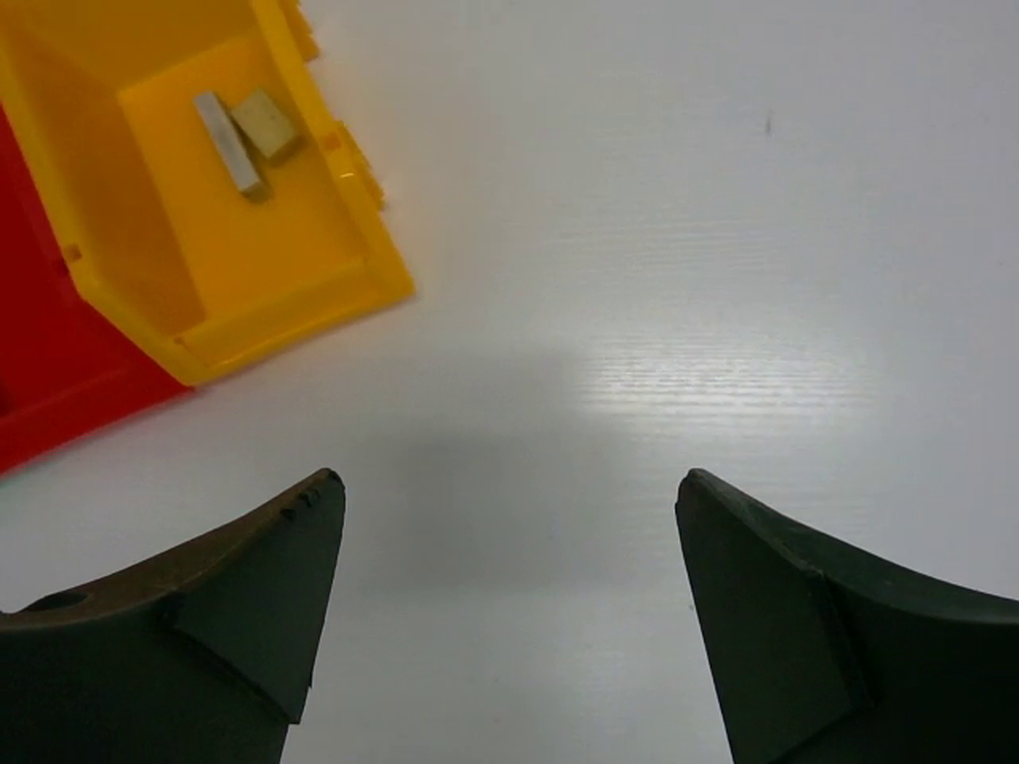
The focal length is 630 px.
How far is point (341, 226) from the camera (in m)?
0.324
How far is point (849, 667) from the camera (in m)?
0.073
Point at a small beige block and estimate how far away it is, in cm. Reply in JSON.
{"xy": [257, 115], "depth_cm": 31.7}
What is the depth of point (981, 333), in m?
0.302
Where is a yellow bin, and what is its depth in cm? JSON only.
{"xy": [214, 277], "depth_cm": 33.1}
